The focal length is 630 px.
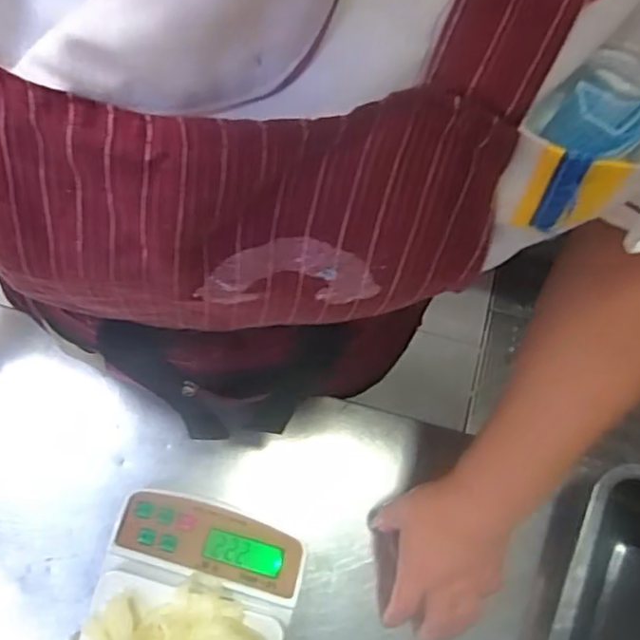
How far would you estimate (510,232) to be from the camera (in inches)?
8.38

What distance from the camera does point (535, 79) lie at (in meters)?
0.183

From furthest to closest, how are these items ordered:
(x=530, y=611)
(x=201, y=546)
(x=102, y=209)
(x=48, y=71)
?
(x=530, y=611) > (x=201, y=546) > (x=102, y=209) > (x=48, y=71)

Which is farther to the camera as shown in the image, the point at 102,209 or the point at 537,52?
the point at 102,209

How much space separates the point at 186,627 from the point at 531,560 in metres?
0.293

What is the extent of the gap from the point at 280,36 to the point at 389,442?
0.420 meters

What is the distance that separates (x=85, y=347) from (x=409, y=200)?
26.3cm

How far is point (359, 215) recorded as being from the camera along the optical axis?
0.719 ft

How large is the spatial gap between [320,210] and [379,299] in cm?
5.1

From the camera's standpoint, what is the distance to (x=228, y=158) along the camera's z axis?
18.9 cm

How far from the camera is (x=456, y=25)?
0.603ft

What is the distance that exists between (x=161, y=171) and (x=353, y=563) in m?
0.425

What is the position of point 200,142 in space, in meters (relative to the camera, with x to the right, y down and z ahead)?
(-0.036, -0.051, 0.186)

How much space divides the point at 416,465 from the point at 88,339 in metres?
0.305

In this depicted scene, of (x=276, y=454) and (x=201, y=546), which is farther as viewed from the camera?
(x=276, y=454)

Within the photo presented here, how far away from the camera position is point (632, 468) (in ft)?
1.703

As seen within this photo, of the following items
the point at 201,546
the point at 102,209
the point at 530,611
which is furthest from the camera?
the point at 530,611

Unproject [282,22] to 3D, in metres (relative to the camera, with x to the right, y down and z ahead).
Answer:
(-0.012, -0.080, 0.180)

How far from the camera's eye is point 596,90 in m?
0.190

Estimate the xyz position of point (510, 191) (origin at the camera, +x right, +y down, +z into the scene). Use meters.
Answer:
(0.055, -0.037, 0.201)

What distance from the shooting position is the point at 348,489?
0.547 m

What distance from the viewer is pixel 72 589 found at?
485 mm

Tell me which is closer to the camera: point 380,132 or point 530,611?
point 380,132
